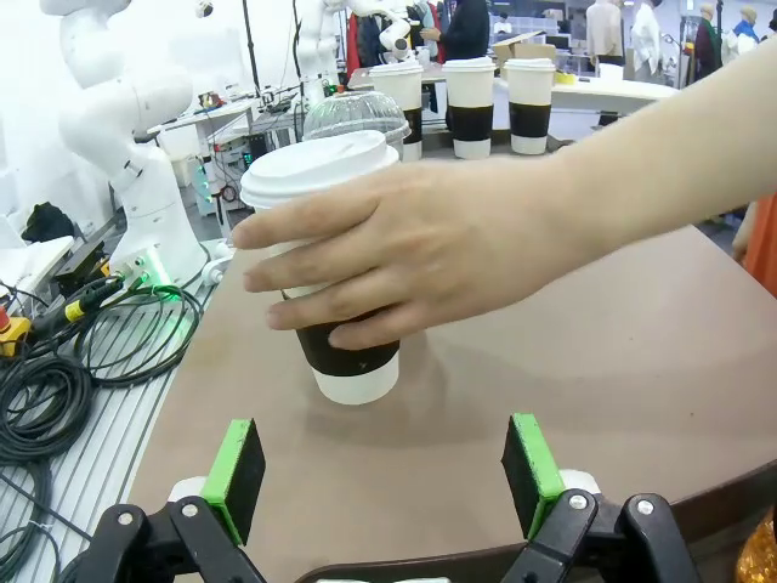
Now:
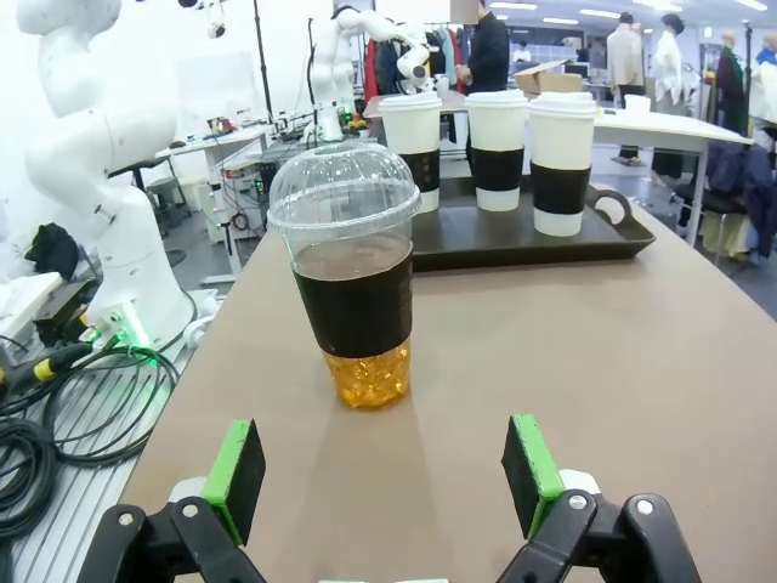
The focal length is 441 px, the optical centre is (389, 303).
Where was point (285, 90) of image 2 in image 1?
[269, 67]
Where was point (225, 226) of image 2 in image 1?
[216, 197]
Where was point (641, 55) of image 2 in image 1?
[620, 26]
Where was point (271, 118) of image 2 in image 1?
[258, 92]
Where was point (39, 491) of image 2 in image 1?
[76, 412]
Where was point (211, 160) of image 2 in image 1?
[202, 134]
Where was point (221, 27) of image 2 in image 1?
[209, 6]
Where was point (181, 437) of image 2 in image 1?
[226, 319]
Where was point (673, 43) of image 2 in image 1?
[651, 14]
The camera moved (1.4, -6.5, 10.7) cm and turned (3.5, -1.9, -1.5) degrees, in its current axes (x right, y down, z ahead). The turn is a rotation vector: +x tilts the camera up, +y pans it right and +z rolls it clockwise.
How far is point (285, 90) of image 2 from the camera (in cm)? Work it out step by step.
Same point in image 1: (269, 67)
Lens distortion: too large to triangulate
Depth ~ 237.4 cm
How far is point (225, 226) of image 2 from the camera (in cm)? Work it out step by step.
Same point in image 1: (216, 197)
Lens distortion: too large to triangulate
Depth ~ 251.1 cm
